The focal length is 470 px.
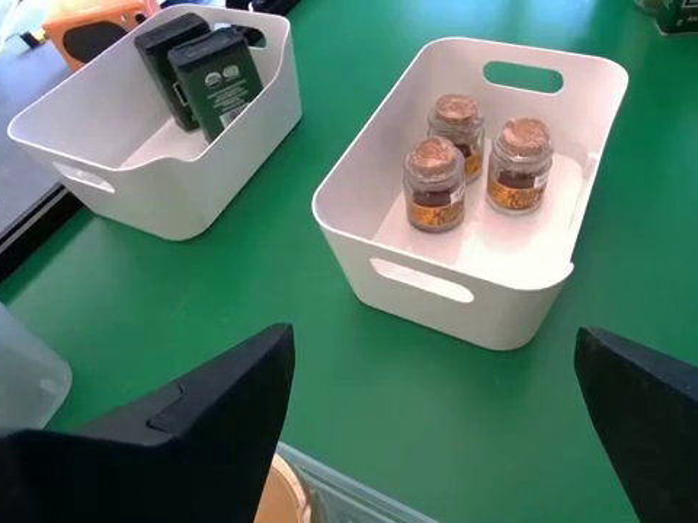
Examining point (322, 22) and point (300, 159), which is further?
point (322, 22)

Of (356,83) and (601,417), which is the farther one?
(356,83)

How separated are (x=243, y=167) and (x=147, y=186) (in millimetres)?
84

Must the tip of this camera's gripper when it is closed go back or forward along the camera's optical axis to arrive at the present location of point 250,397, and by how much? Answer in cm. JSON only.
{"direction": "back", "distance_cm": 2.7}

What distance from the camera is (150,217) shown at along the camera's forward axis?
0.355m

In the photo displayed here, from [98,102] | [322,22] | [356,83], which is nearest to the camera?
[98,102]

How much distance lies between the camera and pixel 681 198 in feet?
1.052

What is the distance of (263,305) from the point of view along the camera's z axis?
1.067ft

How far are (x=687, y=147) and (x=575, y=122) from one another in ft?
0.332

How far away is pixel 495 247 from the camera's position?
0.318m

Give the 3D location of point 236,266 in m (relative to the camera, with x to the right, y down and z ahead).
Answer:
(-0.082, 0.004, 0.351)

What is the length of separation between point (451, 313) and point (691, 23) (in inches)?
16.07

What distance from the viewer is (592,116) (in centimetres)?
31.8

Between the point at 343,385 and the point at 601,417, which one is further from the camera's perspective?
the point at 343,385

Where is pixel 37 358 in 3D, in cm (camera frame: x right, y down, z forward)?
(-18.3, 5.7, 28.6)

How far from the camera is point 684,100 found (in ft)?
1.251

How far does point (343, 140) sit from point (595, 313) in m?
0.251

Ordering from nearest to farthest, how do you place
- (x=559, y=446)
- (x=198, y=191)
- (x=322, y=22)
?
(x=559, y=446), (x=198, y=191), (x=322, y=22)

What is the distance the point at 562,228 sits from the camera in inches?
12.52

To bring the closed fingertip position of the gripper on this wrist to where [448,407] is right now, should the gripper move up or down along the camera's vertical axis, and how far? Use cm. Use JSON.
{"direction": "down", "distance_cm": 6.2}

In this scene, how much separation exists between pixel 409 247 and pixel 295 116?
18.4cm

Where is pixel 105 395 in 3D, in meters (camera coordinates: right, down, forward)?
(-0.153, 0.085, 0.304)

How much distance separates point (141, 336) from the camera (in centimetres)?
32.7

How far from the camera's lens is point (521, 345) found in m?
0.271

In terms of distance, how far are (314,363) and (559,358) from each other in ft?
0.480

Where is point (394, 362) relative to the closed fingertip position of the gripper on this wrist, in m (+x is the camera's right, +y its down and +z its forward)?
(0.011, 0.041, 0.176)

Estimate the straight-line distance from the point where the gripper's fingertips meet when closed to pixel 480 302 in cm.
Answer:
13.4
